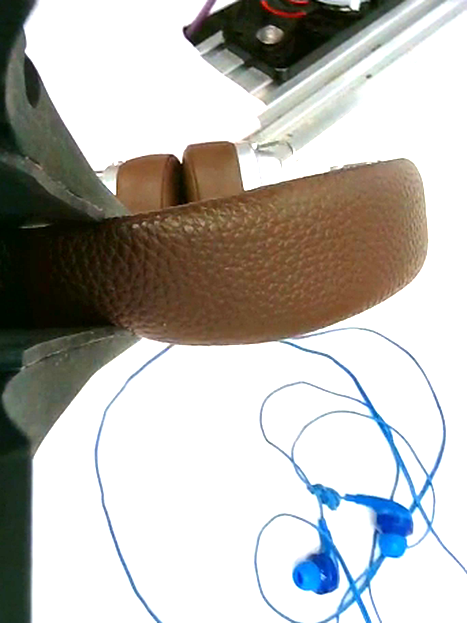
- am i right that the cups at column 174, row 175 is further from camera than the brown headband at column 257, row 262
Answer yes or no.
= Yes.
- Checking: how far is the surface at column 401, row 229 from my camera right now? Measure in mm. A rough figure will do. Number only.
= 131
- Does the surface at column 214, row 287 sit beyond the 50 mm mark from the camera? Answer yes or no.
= Yes.
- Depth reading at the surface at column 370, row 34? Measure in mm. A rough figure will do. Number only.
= 411
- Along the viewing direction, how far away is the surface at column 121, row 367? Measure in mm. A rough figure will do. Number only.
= 286
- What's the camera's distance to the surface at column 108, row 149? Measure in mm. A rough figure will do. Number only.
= 358
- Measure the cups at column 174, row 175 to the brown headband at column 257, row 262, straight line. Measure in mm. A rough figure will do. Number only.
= 157
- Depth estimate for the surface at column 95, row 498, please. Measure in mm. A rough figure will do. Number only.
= 254
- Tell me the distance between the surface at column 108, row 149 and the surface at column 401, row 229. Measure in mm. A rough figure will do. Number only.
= 275
